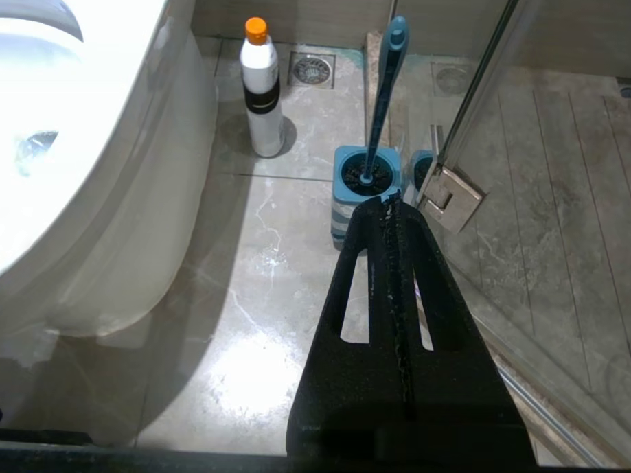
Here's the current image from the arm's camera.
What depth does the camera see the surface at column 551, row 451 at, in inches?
In this image, the depth of the surface at column 551, row 451 is roughly 25 inches.
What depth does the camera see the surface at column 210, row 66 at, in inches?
In this image, the depth of the surface at column 210, row 66 is roughly 37 inches.
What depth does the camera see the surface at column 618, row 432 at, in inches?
In this image, the depth of the surface at column 618, row 432 is roughly 25 inches.
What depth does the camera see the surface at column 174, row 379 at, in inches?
In this image, the depth of the surface at column 174, row 379 is roughly 27 inches.
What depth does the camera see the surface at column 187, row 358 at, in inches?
In this image, the depth of the surface at column 187, row 358 is roughly 27 inches.
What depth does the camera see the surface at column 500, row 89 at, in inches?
In this image, the depth of the surface at column 500, row 89 is roughly 14 inches.
